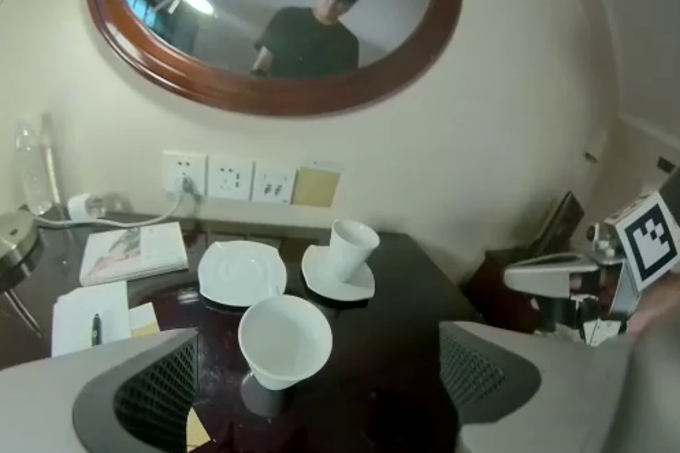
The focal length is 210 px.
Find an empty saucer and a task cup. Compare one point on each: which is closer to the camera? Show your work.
Empty saucer: pixel (244, 270), depth: about 33.0 cm
Task cup: pixel (285, 344), depth: about 20.5 cm
Comparison: 20.5 < 33.0
Answer: task cup
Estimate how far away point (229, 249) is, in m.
0.354
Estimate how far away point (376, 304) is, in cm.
35.0
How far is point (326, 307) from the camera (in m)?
0.320
